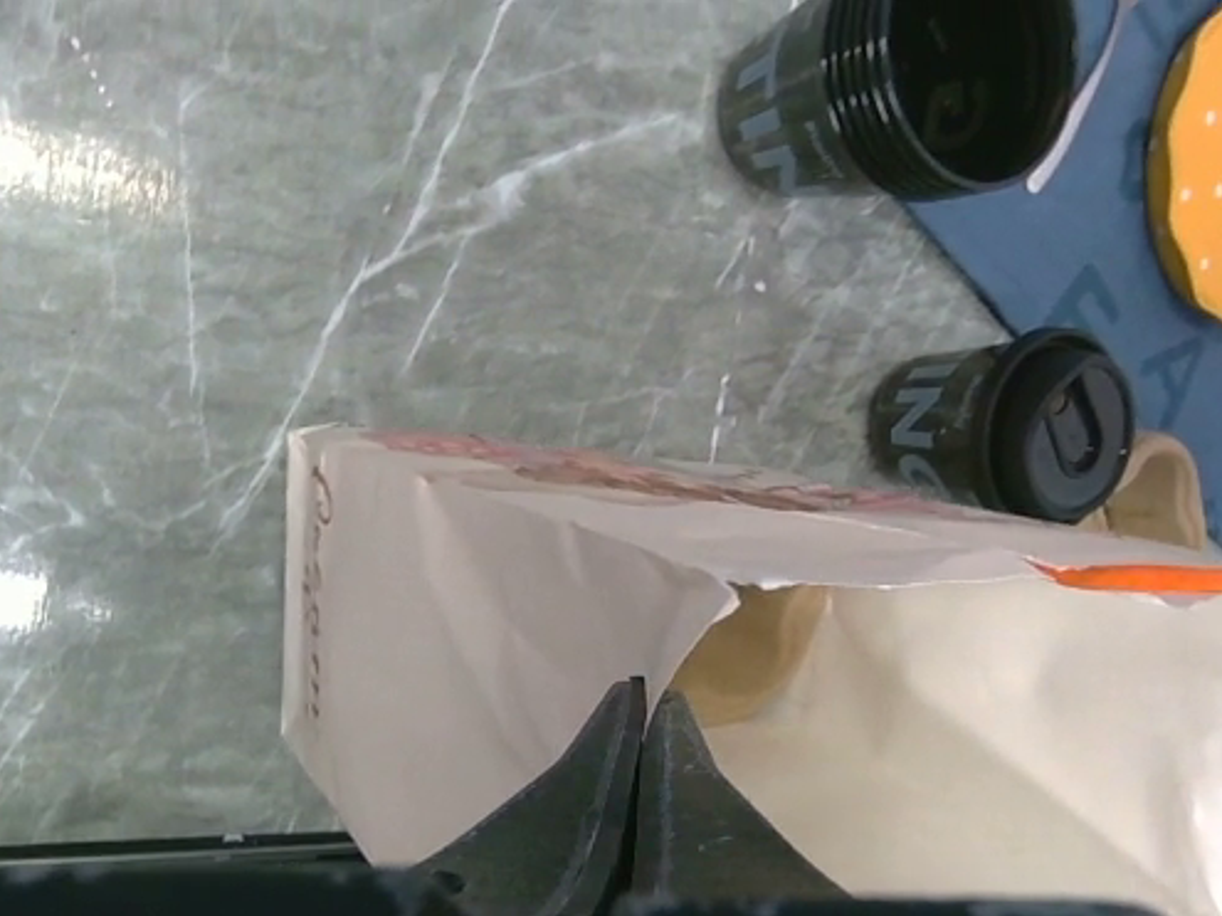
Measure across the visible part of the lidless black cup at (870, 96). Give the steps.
Actual size: about 13.6 cm
Edges: (719, 96), (1070, 96)
Apparent size = 1070 - 719 = 351 px
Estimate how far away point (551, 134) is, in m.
0.376
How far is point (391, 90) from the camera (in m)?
0.344
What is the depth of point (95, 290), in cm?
31.3
